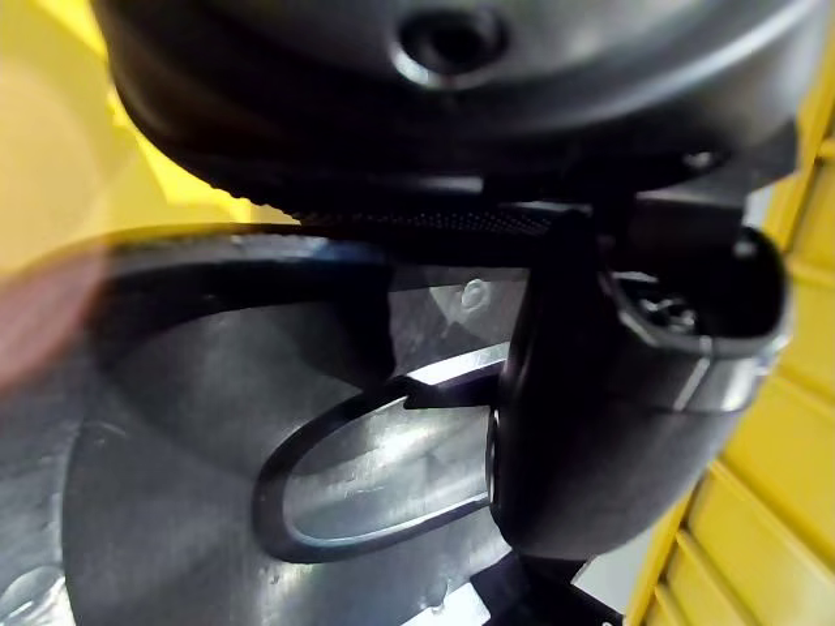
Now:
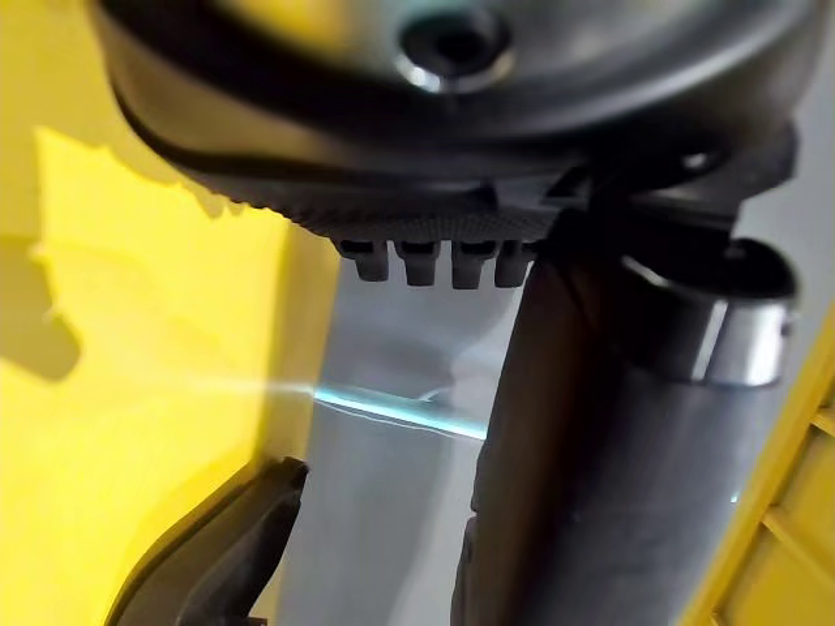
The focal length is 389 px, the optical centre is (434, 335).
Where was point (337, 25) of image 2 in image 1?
moved
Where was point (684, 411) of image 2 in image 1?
on the gripper
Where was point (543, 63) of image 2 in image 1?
on the gripper
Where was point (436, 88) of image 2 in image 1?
moved
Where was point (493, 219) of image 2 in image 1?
on the gripper
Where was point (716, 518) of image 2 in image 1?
moved
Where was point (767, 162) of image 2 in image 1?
on the gripper
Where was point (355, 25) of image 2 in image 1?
moved
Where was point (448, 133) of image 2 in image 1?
on the gripper
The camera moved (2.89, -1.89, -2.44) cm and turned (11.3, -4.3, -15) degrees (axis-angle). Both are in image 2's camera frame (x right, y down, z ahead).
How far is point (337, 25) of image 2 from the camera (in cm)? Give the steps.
Same point in image 1: it moved, so can't triangulate
Depth by eye ≈ 3.9 cm
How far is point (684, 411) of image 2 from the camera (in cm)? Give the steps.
Same point in image 1: it moves with the camera, so can't triangulate
Depth by eye ≈ 4.5 cm
